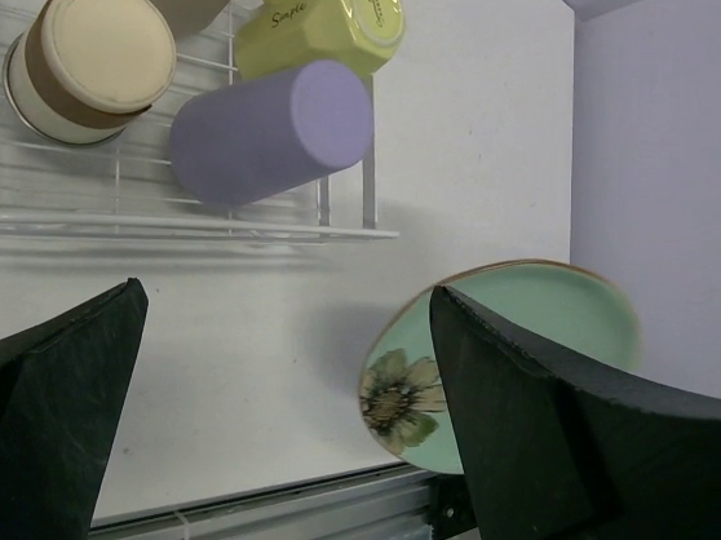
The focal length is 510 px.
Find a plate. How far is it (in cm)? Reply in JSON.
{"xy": [561, 301], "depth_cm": 32.9}
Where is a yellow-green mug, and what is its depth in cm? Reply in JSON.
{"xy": [340, 16], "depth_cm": 31.0}
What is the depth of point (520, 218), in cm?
72.6
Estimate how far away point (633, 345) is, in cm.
33.5
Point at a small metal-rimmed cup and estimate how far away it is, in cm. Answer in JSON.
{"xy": [93, 62], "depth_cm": 24.0}
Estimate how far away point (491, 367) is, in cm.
10.1
